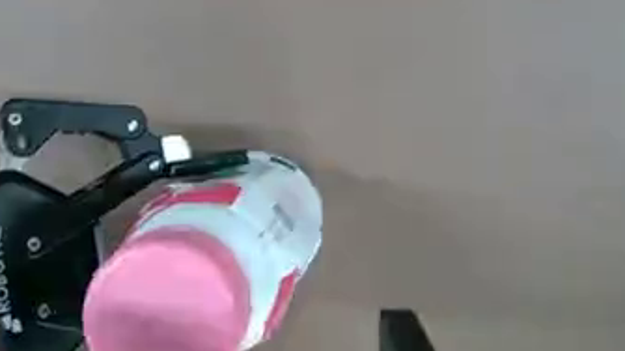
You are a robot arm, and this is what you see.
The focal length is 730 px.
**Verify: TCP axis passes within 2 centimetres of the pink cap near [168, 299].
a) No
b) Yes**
b) Yes

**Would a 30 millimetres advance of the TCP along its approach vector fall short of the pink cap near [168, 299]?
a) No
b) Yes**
a) No

